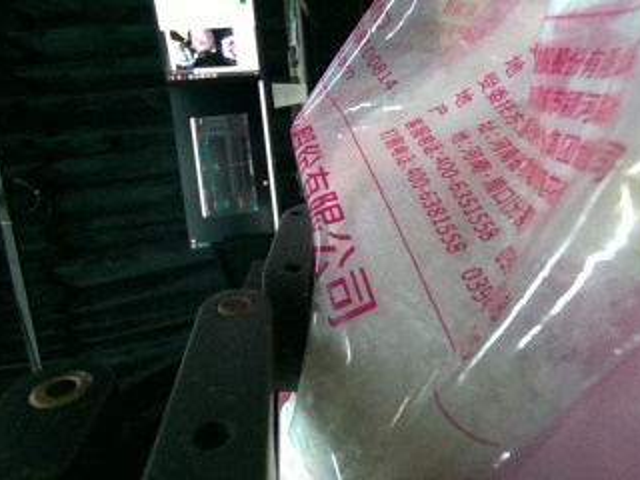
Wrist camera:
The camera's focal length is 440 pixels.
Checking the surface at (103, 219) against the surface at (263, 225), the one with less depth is the surface at (263, 225).
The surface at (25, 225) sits 1.98m from the camera.
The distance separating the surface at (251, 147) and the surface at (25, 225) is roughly 1.14m.
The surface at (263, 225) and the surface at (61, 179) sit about 0.96m from each other.
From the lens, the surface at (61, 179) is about 1.93m away.
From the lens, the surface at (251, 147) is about 1.58m away.
